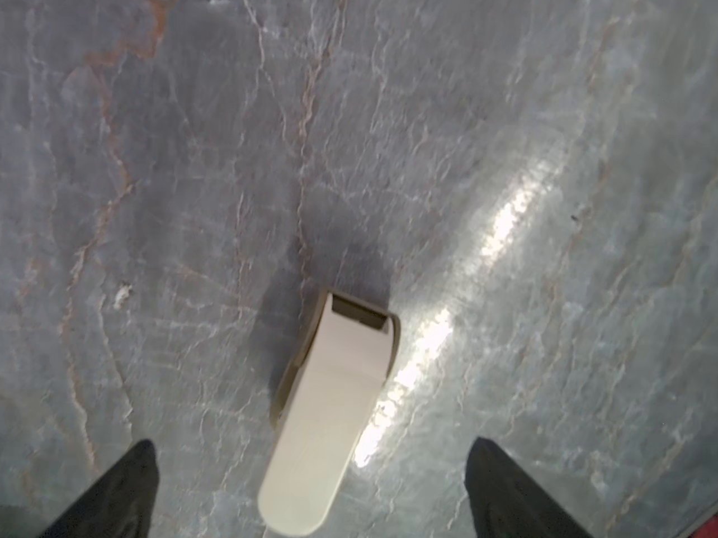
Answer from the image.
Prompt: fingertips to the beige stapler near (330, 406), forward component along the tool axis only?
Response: 1.4cm.

